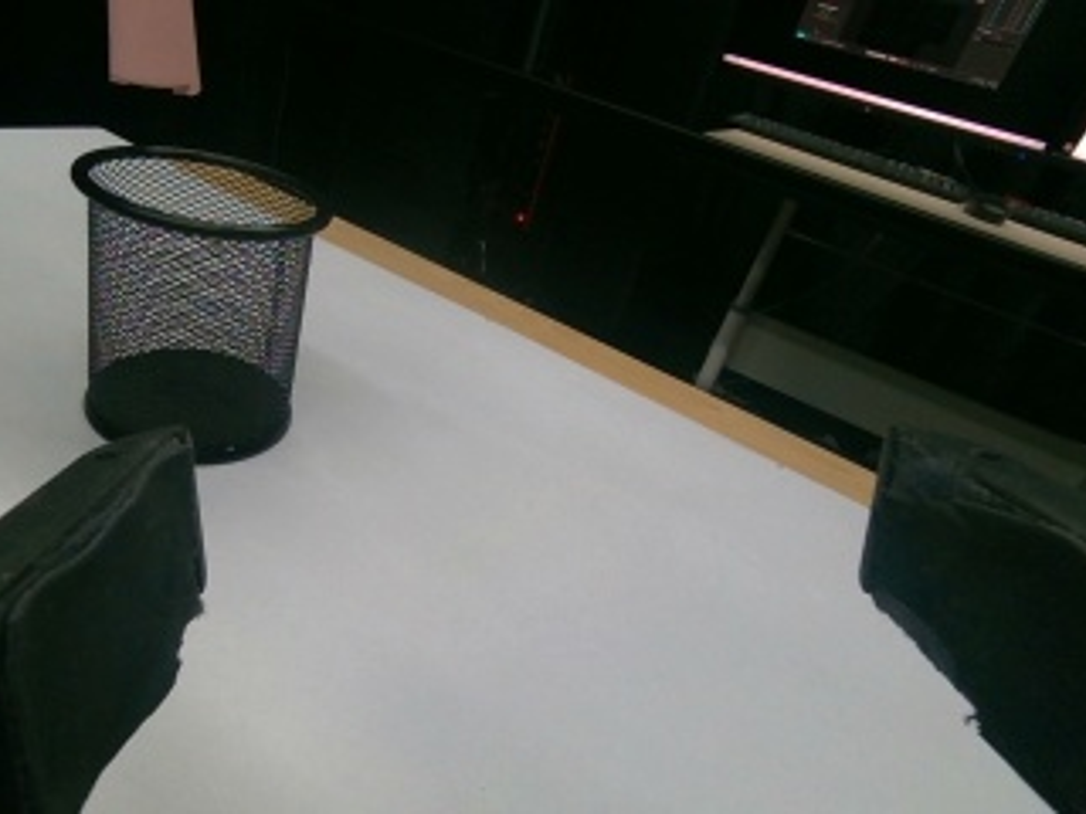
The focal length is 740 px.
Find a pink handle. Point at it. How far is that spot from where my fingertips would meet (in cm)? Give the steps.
Where the fingertips would meet: at (528, 450), depth ~ 11.2 cm
Pink handle: at (154, 42), depth ~ 25.6 cm
Forward = object depth - fingertip depth = 25.6 - 11.2 = 14.4 cm
Right of the fingertips ~ -11.9 cm
Down from the fingertips ~ -13.4 cm
Distance = sqrt(forward**2 + right**2 + down**2) = sqrt(14.4**2 + (-11.9)**2 + (-13.4)**2) = 23.0 cm
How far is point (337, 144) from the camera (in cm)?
185.4
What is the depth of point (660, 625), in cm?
27.7
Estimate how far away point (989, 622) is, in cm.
7.1
